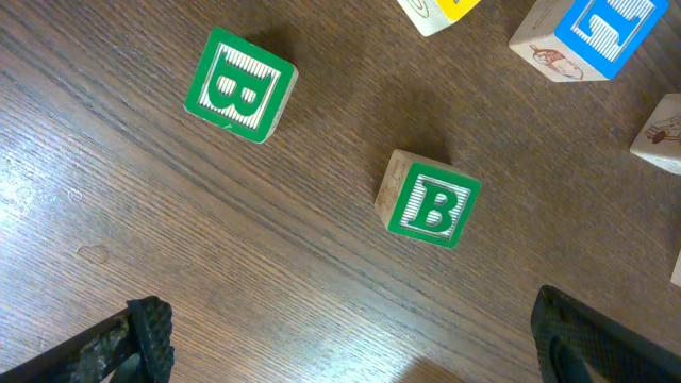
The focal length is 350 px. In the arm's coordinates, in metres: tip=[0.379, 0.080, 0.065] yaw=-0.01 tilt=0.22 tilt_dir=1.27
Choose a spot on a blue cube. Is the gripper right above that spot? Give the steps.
Blue cube: at (601, 33)
Spot straight below the gripper: (330, 224)
Error right in the picture ≈ 0.095 m
Error up in the picture ≈ 0.082 m
Picture right, in the arm's axes = (cos(yaw), sin(yaw)) = (cos(-0.01), sin(-0.01)) = (1.000, -0.010)
Picture up, in the arm's axes = (-sin(yaw), cos(yaw)) = (0.010, 1.000)
Move = error right × picture right + error up × picture up = 0.095 × (1.000, -0.010) + 0.082 × (0.010, 1.000) = (0.096, 0.081) m
Goal = tip + move = (0.379, 0.080) + (0.096, 0.081) = (0.475, 0.161) m
Length of the move = √(0.096² + 0.081²) = 0.126 m
Lined up (within 0.02 m)? 0.126 ≥ 0.02, so no
